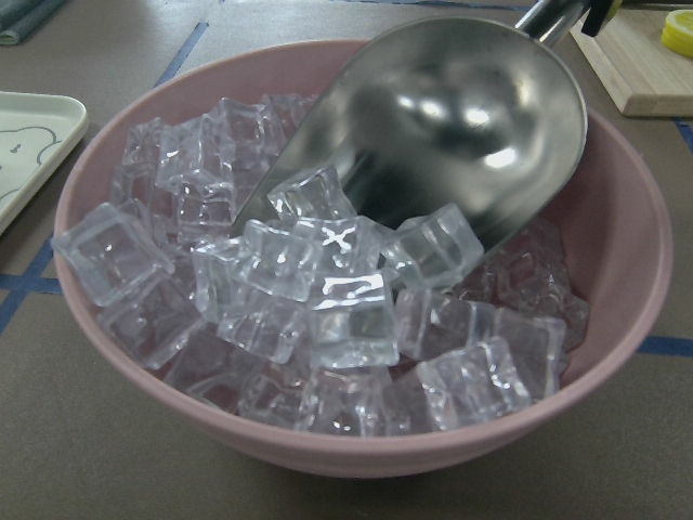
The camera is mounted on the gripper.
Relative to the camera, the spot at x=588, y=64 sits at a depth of 17 inches.
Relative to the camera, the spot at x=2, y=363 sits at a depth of 9 inches.
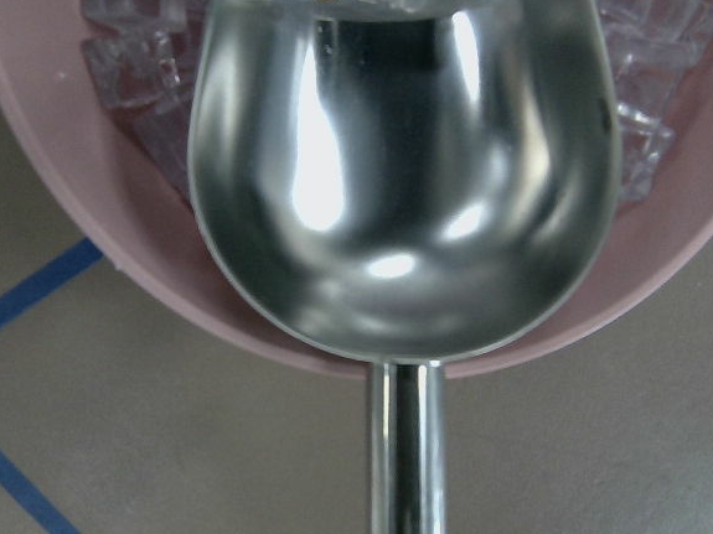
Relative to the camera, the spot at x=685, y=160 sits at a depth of 6 inches.
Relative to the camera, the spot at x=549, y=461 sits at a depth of 11 inches.
